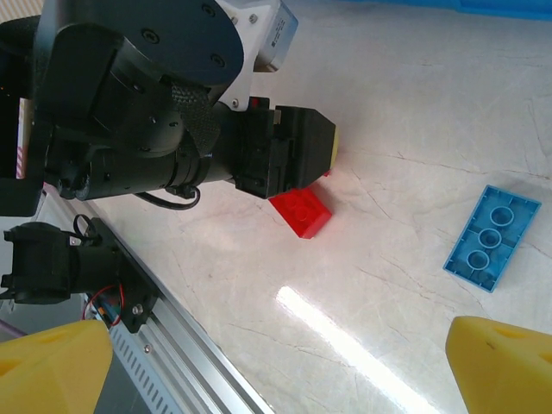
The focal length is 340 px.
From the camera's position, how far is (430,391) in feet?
0.795

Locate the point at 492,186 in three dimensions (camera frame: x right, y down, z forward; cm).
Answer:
(14.5, -1.4, 22.0)

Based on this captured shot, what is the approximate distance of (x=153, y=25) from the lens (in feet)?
0.395

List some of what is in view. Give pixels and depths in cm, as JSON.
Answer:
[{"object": "light blue brick", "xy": [492, 237], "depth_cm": 21.9}, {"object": "worktop", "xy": [414, 103], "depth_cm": 28.0}]

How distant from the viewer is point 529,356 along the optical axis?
6.7 centimetres

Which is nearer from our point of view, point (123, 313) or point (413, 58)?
point (413, 58)

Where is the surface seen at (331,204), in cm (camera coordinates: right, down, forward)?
(5.4, -0.3, 30.9)

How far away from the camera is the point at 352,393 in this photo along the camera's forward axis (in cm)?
27.4

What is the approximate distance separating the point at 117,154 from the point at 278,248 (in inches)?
7.80

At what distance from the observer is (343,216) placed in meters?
0.301

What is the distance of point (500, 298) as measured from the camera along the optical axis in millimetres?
227

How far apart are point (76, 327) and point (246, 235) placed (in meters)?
0.278

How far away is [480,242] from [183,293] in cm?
31.3

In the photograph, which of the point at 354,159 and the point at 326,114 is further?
the point at 326,114

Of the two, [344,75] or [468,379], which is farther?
[344,75]

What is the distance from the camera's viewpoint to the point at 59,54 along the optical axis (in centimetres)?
11.1

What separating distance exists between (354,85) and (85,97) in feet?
0.811

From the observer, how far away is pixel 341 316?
28.9 centimetres
